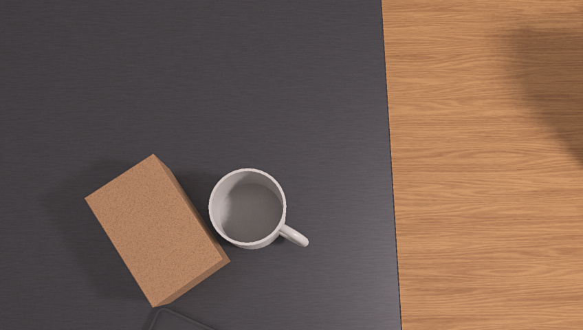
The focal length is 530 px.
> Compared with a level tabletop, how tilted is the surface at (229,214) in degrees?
0 deg
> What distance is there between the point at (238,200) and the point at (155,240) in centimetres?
13.4cm
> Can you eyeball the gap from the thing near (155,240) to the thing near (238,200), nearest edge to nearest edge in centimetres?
1.1cm
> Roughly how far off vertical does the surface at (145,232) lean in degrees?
90 deg
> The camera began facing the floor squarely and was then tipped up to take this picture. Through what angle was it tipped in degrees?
12 deg
